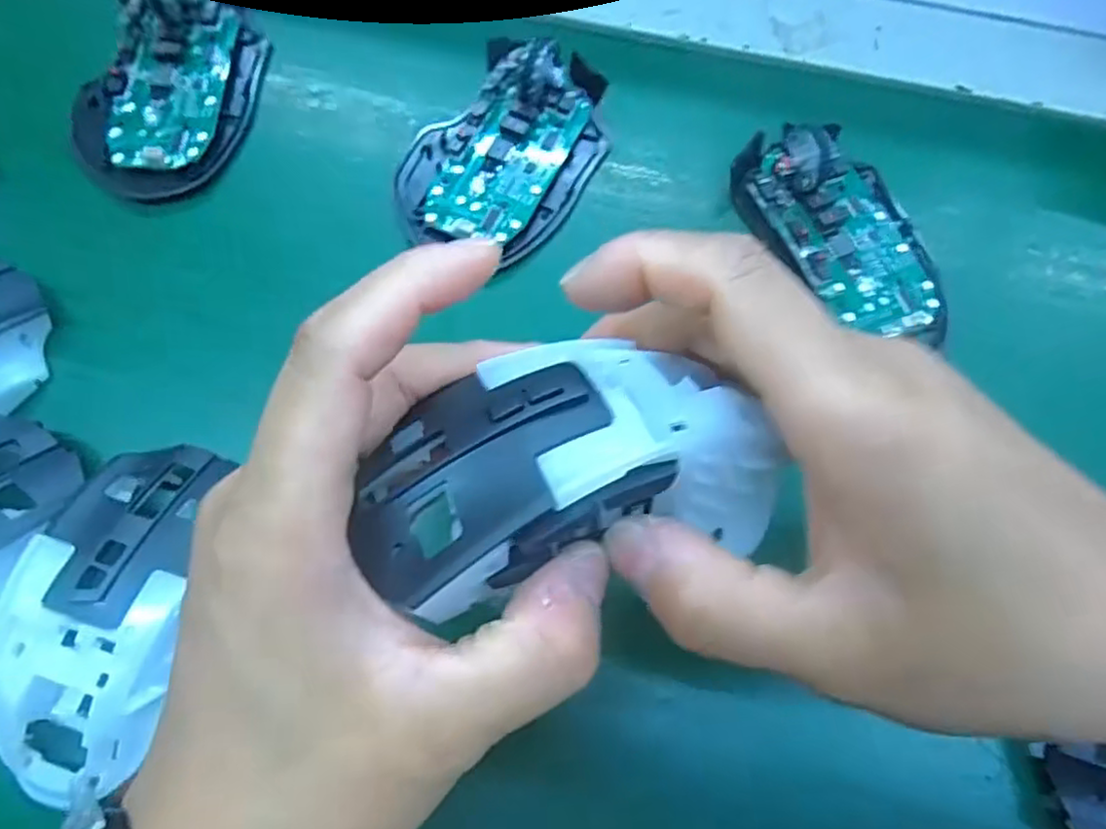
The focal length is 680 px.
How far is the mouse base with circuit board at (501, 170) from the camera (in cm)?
29.8
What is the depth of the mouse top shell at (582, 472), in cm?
15.3
